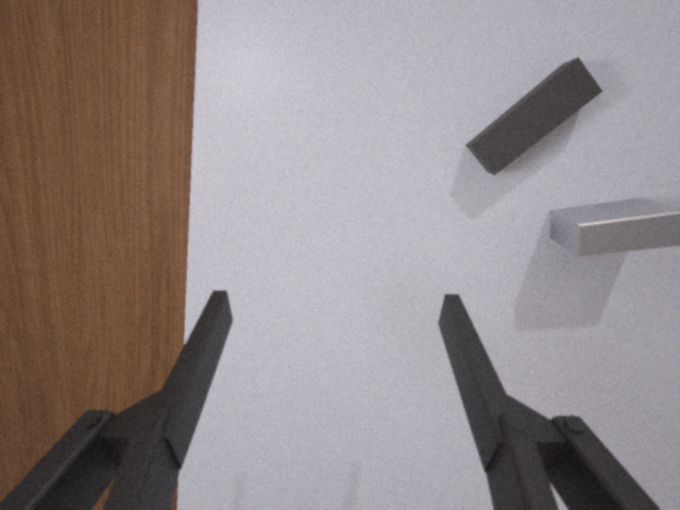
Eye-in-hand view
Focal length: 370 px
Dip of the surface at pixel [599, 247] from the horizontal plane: 0 degrees
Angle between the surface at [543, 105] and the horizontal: 0 degrees
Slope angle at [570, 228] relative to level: 90 degrees
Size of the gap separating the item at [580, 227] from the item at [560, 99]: 44 millimeters
